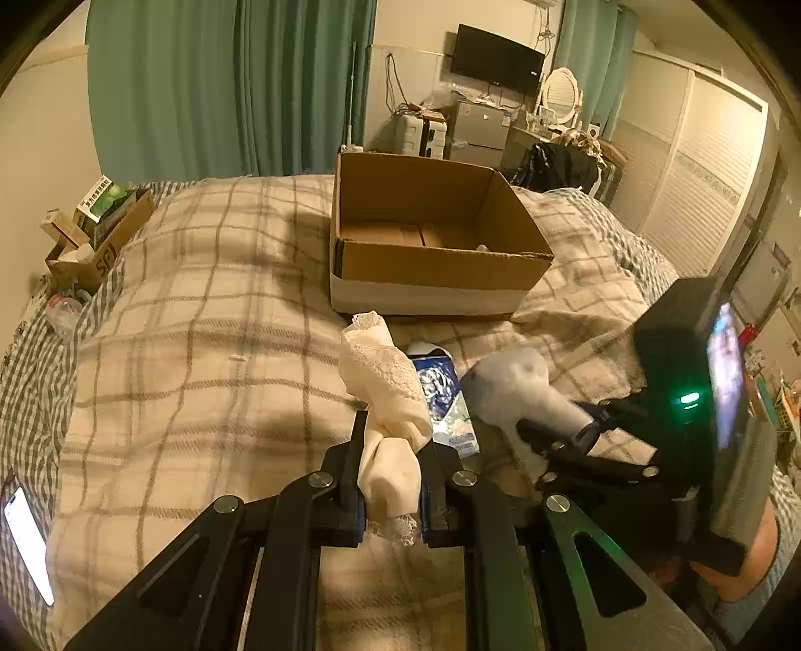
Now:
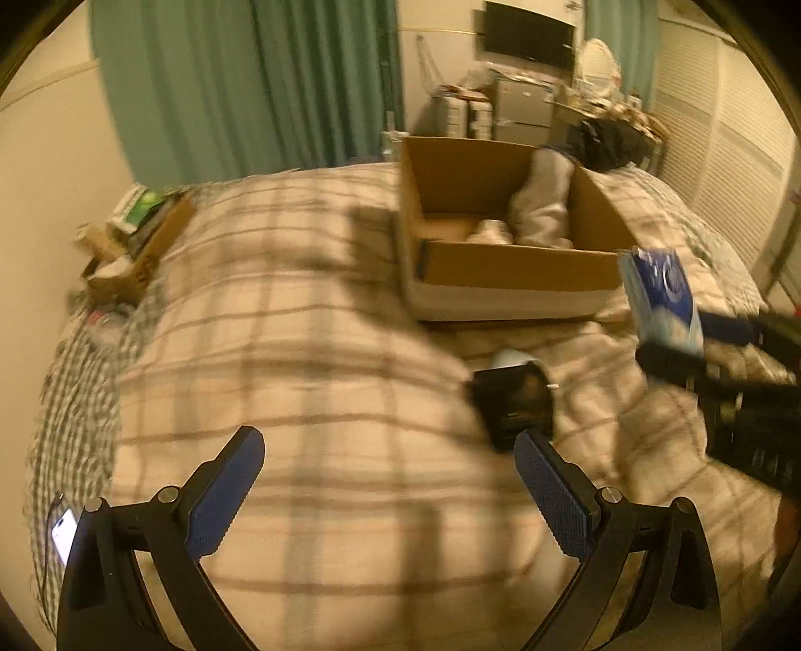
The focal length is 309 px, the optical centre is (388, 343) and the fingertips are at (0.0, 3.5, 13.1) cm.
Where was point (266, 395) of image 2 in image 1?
[204, 363]
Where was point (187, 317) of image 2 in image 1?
[141, 298]
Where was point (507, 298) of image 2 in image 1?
[418, 294]
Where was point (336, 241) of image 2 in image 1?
[275, 241]
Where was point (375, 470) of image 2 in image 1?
[288, 425]
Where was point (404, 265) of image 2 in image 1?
[329, 264]
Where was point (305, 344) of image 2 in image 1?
[239, 322]
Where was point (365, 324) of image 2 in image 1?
[290, 310]
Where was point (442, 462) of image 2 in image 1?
[345, 424]
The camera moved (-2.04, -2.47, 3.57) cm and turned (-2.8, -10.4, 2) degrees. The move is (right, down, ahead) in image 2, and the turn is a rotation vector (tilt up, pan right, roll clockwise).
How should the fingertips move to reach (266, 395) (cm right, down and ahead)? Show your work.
Same point in image 1: (204, 363)
Lens distortion: noticeable, but triangulation still works here
With the camera's turn undone = (204, 363) rotated by (2.8, 10.4, -2) degrees = (274, 352)
Shift in y = 352 − 395 = -43 px
Pixels from centre = 352 − 343 = 9 px
Depth = (focal length × move down − pixels from centre × move ahead) ÷ shift = (309 × (-2.47) − 9 × 3.57) ÷ (-43) = (-763.23 − 32.13) ÷ (-43) = -795.36 ÷ (-43) = 18.5 cm
Right of the camera ≈ -7.8 cm
Down from the camera ≈ 3.3 cm
Offset = (right, down, depth) − fingertips = (-7.8, 3.3, 18.5) − (0.0, 3.5, 13.1) = (-7.8, -0.2, 5.4) cm
Between the fingers? no
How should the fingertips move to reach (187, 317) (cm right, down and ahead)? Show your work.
Same point in image 1: (141, 298)
Lens distortion: too large to triangulate
Estimated depth ≈ 22.7 cm
Right of the camera ≈ -17.5 cm
Down from the camera ≈ -2.3 cm
Offset = (right, down, depth) − fingertips = (-17.5, -2.3, 22.7) − (0.0, 3.5, 13.1) = (-17.5, -5.8, 9.6) cm
Between the fingers? no
